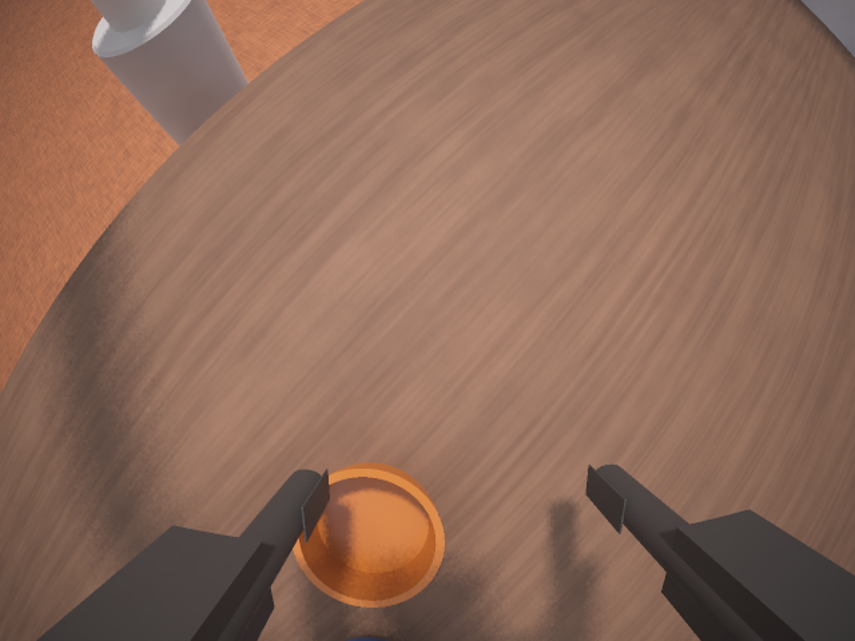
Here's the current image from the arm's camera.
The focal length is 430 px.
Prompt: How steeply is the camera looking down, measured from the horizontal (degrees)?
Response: 81°

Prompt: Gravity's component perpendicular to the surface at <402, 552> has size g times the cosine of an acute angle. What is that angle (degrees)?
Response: 0°

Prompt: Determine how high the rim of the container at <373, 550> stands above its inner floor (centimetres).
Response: 2 cm

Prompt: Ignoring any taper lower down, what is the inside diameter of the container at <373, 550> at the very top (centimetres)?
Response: 5 cm

